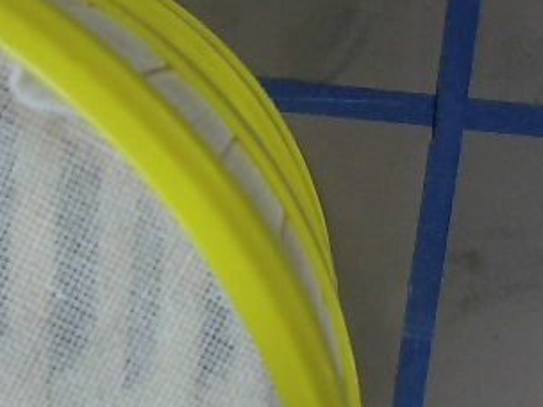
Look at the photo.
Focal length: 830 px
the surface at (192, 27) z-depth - 24.2 centimeters
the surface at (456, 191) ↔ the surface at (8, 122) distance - 16.3 centimeters
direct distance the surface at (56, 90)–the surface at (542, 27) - 18.6 centimeters
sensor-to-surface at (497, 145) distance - 25.8 centimeters
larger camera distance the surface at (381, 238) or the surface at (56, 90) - the surface at (381, 238)
